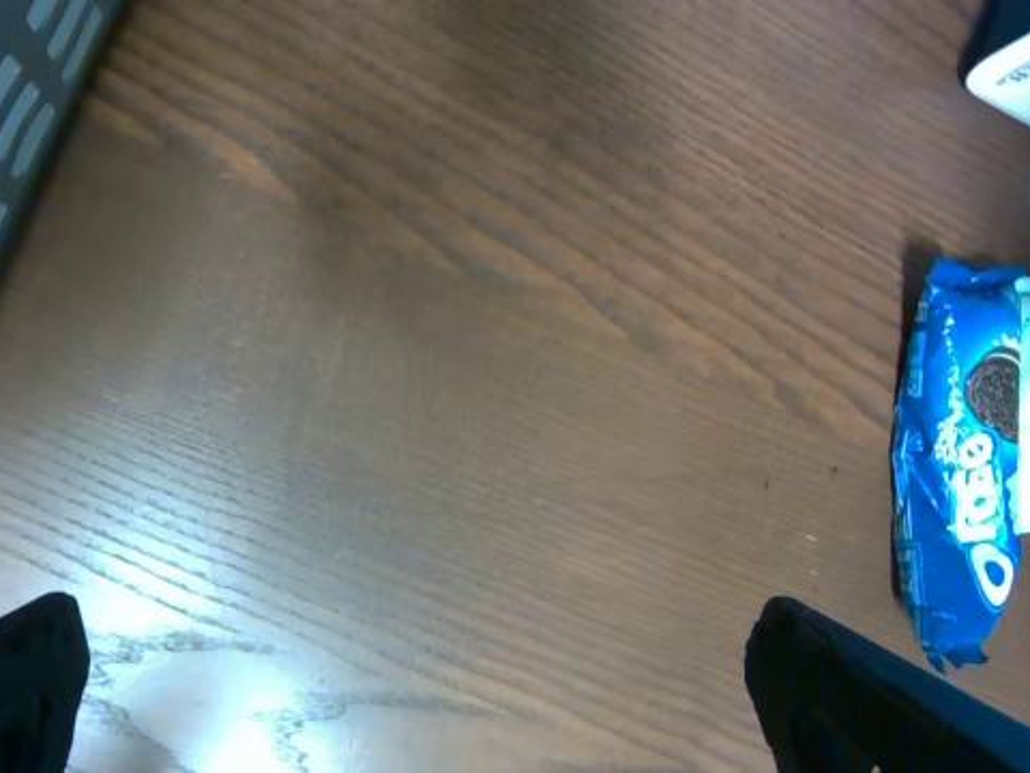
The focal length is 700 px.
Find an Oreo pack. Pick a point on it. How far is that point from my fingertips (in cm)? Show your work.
Where the fingertips would meet: at (405, 635), depth ≈ 9.5 cm
Oreo pack: at (958, 555), depth ≈ 34.1 cm
Ahead = object depth - fingertip depth = 34.1 - 9.5 = 24.6 cm
Right of the fingertips ≈ 27.1 cm
Down from the fingertips ≈ 4.8 cm
Straight-line distance = √(ahead² + right² + down²) = √(24.6² + 27.1² + 4.8²) = 36.9 cm
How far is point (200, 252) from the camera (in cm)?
28.3
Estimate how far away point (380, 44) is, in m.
0.292
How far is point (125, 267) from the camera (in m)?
0.278
